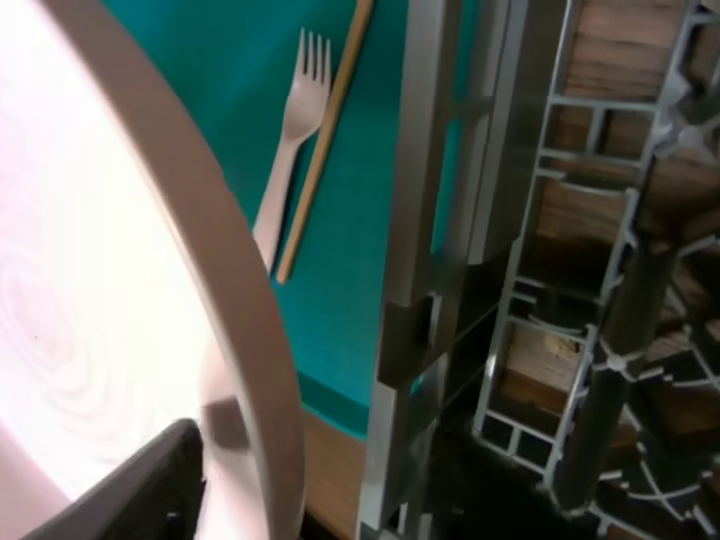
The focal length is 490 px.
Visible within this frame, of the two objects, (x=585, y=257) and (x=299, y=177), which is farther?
(x=299, y=177)

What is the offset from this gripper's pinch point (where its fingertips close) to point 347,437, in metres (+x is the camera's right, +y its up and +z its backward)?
(0.000, -0.078, -0.234)

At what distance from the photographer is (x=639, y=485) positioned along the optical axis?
196 millimetres

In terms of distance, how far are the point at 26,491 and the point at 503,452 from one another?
0.678 ft

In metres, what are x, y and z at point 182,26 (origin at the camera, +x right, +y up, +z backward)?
(-0.112, 0.154, -0.296)

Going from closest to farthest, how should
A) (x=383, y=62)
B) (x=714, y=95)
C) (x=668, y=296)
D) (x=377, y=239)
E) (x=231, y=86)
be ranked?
(x=714, y=95) → (x=668, y=296) → (x=383, y=62) → (x=377, y=239) → (x=231, y=86)

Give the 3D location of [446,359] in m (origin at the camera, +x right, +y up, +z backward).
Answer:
(0.031, -0.033, -0.184)

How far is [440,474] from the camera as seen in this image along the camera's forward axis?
88 millimetres

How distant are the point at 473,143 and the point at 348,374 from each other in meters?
0.189

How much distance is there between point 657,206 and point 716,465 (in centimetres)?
9.6

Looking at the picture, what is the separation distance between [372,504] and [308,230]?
0.159m

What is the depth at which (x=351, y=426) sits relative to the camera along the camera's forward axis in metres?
0.303

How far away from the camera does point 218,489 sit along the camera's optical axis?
10.9 centimetres

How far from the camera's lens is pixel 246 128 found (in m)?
0.290

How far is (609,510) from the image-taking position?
8.55 inches

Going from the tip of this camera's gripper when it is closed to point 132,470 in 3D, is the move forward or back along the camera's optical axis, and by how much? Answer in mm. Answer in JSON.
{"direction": "back", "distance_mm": 27}

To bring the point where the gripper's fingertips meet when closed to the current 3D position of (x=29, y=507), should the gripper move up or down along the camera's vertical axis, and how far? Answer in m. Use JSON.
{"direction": "down", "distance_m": 0.057}

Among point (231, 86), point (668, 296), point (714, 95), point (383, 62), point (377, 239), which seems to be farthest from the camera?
point (231, 86)

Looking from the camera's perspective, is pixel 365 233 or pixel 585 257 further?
pixel 365 233

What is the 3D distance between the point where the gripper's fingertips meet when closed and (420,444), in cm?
11.1

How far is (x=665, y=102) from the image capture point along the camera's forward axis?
0.540 ft

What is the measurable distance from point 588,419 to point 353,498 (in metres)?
0.221

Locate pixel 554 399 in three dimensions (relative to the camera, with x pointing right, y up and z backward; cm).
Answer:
(8.9, -6.0, -23.5)

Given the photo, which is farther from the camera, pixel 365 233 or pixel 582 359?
pixel 365 233

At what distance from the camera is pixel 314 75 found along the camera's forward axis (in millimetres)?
245

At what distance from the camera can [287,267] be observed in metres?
0.299

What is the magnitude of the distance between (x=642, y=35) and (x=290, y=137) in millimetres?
161
